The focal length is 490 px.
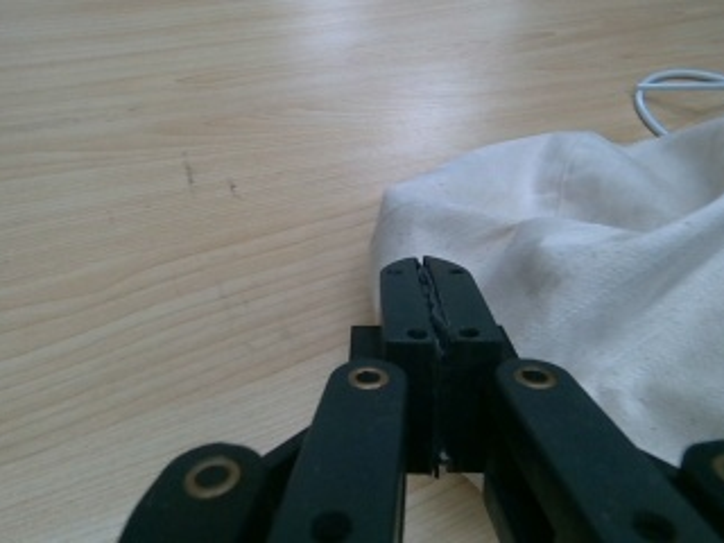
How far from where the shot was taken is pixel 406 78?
36.3cm

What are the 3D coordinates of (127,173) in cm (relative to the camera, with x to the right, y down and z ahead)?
(-13.0, -5.5, 27.4)

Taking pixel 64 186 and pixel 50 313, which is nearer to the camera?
pixel 50 313

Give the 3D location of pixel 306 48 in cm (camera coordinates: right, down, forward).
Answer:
(-4.3, -17.2, 38.0)

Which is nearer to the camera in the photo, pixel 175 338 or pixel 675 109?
pixel 175 338

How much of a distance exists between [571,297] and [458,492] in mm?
82

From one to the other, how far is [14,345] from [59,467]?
0.198 feet

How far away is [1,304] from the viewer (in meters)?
0.214

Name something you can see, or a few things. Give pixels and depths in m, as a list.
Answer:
- cap [657, 261]: 0.155 m

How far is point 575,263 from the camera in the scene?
0.156 meters

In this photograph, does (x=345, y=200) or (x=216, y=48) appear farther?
(x=216, y=48)

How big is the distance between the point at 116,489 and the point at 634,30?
0.538 m

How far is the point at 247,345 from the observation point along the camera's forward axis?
0.694ft

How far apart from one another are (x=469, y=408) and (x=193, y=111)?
294mm

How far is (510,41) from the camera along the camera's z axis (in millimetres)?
417

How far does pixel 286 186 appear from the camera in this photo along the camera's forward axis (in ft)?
0.910

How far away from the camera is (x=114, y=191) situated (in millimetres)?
264

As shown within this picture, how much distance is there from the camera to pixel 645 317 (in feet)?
0.521
